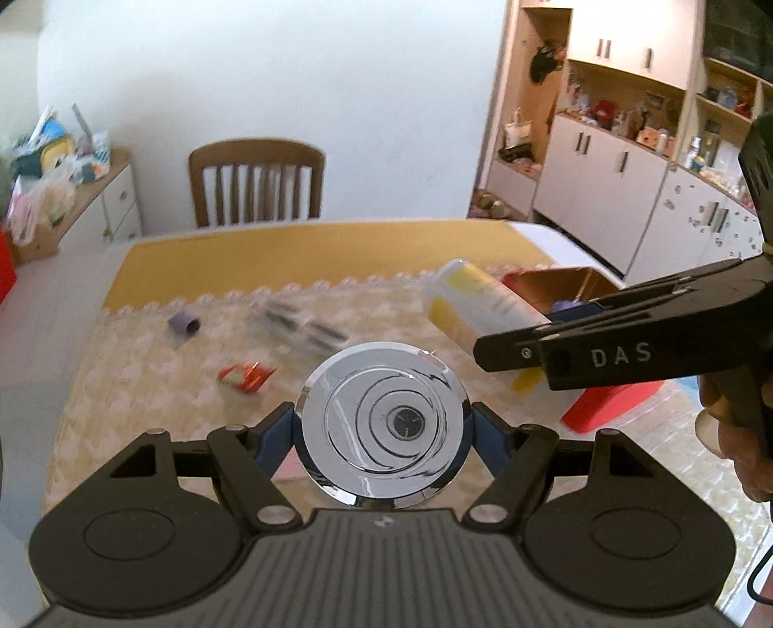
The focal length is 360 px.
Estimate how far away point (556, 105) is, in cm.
202.5
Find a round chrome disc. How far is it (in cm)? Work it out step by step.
Position in the image: (384, 418)
Endpoints: (301, 429), (469, 420)
Size in pixels = sqrt((469 - 301)^2 + (429 - 420)^2) = 168 px
Actual size: about 6.3 cm
Depth = focal length * actual size / size in pixels = 360 * 6.3 / 168 = 13.5 cm
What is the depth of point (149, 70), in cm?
69.8
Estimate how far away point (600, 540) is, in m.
0.046
